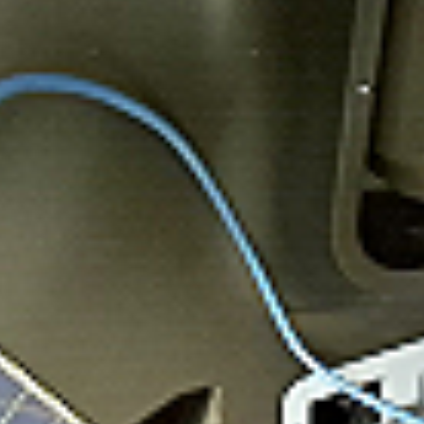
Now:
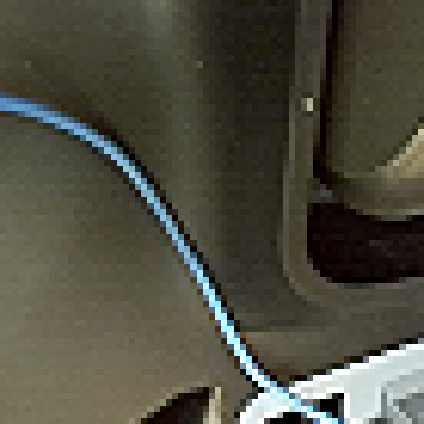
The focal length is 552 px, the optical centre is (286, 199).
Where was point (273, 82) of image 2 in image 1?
[328, 69]
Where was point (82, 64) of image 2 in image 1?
[145, 51]
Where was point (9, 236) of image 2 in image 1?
[73, 217]
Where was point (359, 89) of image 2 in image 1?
[415, 75]
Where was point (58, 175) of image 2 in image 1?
[120, 158]
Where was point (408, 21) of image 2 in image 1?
out of view
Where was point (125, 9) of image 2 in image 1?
out of view
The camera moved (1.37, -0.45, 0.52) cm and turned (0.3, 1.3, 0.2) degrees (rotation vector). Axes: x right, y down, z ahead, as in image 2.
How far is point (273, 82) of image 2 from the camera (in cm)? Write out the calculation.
Same point in image 1: (328, 69)
Lens distortion: small
With the camera's turn undone = (328, 69) rotated by (-0.3, -1.3, -0.2) degrees = (315, 72)
Parallax in x = 315 - 273 = 42 px
Pixels from centre = 315 - 286 = 29 px
Depth = (focal length * move right - pixels from centre * move ahead) / parallax = (552 * 1.37 - 29 * 0.52) / 42 = (756.24 - 15.08) / 42 = 741.16 / 42 = 17.6 cm
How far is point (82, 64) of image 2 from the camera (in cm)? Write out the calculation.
Same point in image 1: (145, 51)
Lens distortion: small
With the camera's turn undone = (145, 51) rotated by (-0.3, -1.3, -0.2) degrees = (131, 54)
Parallax in x = 131 - 82 = 49 px
Pixels from centre = 131 - 286 = -155 px
Depth = (focal length * move right - pixels from centre * move ahead) / parallax = (552 * 1.37 - (-155) * 0.52) / 49 = (756.24 - (-80.6)) / 49 = 836.84 / 49 = 17.1 cm
